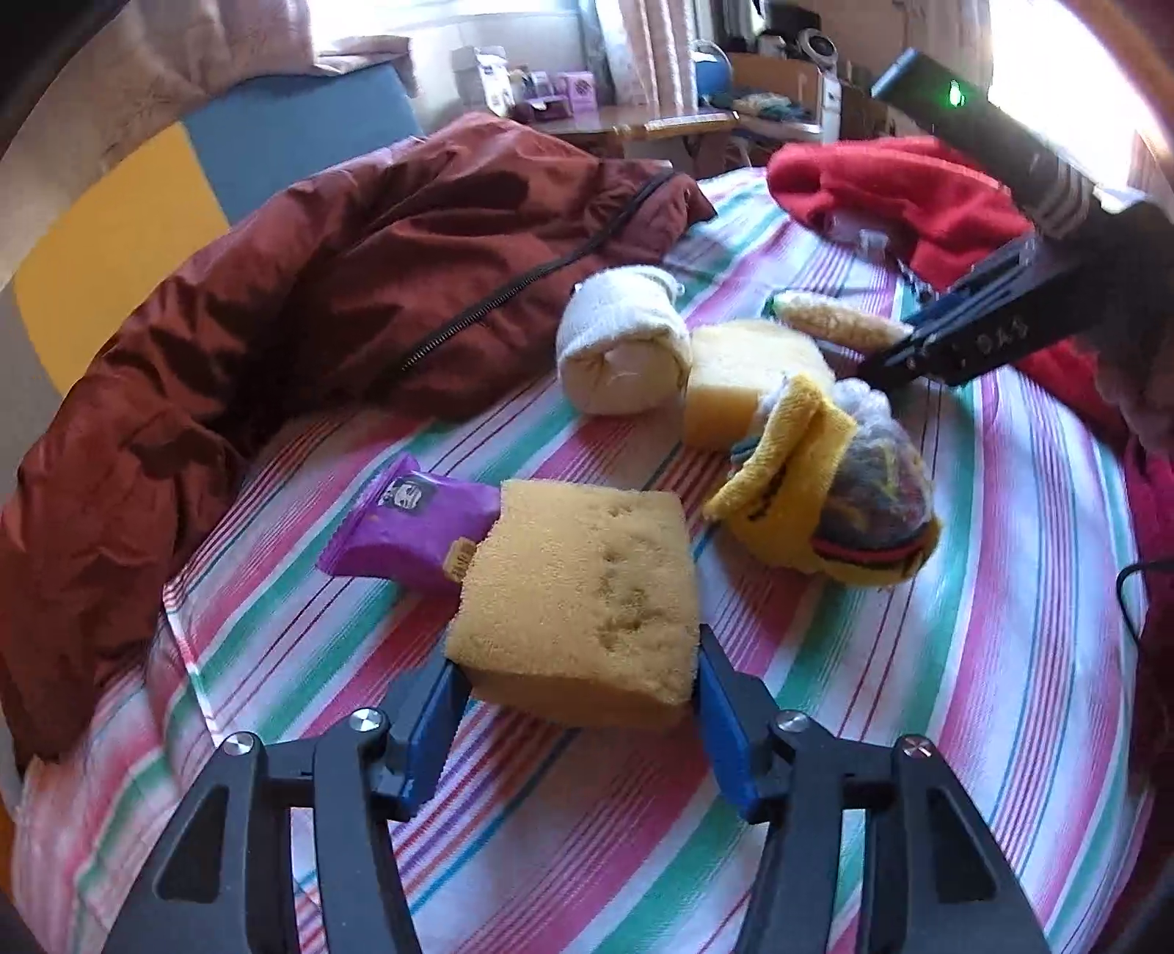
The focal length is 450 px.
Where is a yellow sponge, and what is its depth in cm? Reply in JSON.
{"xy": [577, 621], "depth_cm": 10.1}
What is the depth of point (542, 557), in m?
0.11
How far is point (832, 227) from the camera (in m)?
0.28
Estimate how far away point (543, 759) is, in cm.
11.5
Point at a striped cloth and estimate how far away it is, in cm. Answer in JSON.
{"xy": [552, 839], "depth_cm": 10.1}
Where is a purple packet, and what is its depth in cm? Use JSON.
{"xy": [413, 528], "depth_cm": 13.7}
